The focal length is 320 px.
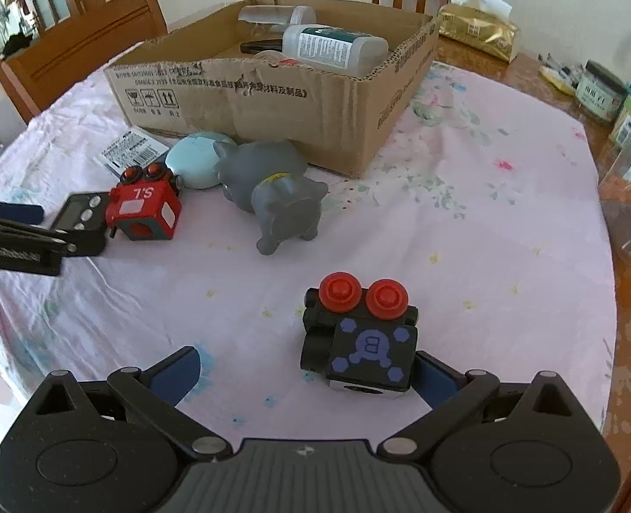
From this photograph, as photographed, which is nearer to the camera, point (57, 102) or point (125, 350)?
point (125, 350)

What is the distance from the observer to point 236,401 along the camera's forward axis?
139 mm

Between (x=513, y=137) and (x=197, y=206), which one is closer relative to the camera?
(x=197, y=206)

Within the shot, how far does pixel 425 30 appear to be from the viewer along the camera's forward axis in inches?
8.82

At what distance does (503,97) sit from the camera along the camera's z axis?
0.293 metres

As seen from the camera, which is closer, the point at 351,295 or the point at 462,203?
the point at 351,295

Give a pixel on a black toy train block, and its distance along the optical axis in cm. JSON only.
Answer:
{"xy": [360, 338], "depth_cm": 12.7}

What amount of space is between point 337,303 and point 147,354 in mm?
108

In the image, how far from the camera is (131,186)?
18.6 centimetres

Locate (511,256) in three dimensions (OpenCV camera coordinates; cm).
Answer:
(12.5, -0.2, 17.8)

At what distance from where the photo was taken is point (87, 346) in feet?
0.505

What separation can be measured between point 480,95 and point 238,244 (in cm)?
30.1

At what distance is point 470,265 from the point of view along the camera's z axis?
0.175 metres

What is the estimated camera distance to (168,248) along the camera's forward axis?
0.190 meters

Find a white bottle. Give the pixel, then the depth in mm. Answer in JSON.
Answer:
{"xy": [334, 48], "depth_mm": 236}

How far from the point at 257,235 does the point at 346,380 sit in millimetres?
106

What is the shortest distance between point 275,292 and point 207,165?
10.1 centimetres

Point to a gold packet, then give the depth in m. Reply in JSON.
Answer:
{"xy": [477, 31], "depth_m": 0.359}

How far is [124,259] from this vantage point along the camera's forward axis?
18.8 cm

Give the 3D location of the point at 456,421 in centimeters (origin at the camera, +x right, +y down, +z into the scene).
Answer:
(3.3, 3.7, 6.2)
